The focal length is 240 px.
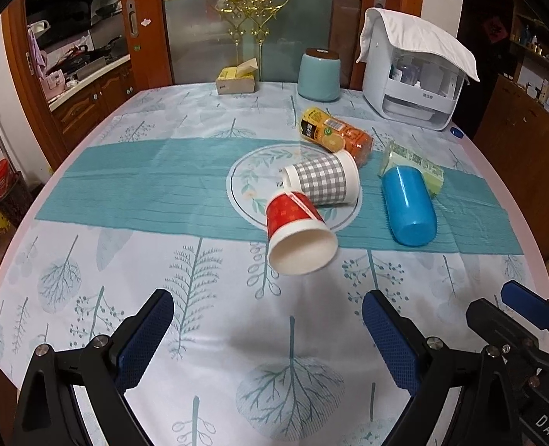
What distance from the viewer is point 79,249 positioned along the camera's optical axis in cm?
25.6

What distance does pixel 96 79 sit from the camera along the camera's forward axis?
41.10 inches

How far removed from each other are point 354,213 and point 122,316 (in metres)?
0.32

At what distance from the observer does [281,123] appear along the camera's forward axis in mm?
467

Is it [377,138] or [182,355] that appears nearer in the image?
[182,355]

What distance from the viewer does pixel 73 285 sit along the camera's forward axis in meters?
0.22

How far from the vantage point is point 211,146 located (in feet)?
1.33

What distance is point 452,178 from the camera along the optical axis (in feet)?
1.31

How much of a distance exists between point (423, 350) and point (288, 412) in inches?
6.58

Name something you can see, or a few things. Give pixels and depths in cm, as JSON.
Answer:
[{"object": "white appliance", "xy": [415, 76], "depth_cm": 43.7}, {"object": "orange juice bottle", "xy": [338, 134], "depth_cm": 35.9}, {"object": "teal runner", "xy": [151, 184], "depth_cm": 34.1}, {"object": "tissue box", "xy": [236, 78], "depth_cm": 54.5}, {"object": "pale blue canister", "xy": [319, 74], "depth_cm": 50.3}, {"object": "blue plastic cup", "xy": [408, 203], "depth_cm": 26.7}]

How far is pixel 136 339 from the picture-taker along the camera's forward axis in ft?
0.23

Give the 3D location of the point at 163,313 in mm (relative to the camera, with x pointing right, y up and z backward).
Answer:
(-52, -43, -97)

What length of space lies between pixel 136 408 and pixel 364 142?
0.46 metres

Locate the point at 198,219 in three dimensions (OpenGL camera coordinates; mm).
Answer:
(-99, 5, -300)

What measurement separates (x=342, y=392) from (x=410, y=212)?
0.22 metres

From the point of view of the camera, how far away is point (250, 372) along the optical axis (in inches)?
7.46

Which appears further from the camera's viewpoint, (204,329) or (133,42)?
(133,42)
